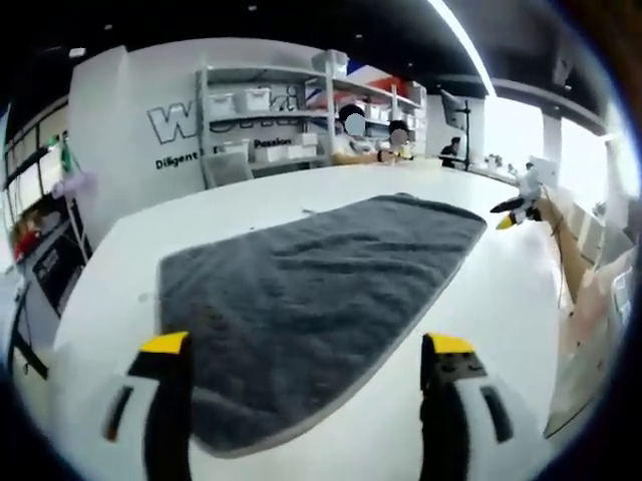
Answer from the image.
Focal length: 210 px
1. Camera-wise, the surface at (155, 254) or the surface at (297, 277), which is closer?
Comparing the surface at (155, 254) and the surface at (297, 277), the smaller distance from the camera belongs to the surface at (297, 277).
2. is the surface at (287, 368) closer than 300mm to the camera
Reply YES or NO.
YES
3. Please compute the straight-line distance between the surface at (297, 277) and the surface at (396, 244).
In the real scene, the surface at (297, 277) and the surface at (396, 244) are separated by 180mm, point to point.
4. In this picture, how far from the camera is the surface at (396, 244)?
The image puts the surface at (396, 244) at a depth of 339mm.
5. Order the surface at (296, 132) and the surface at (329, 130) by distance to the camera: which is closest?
Of the surface at (329, 130) and the surface at (296, 132), the one nearer the lens is the surface at (329, 130).
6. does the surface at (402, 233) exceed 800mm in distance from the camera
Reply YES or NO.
NO
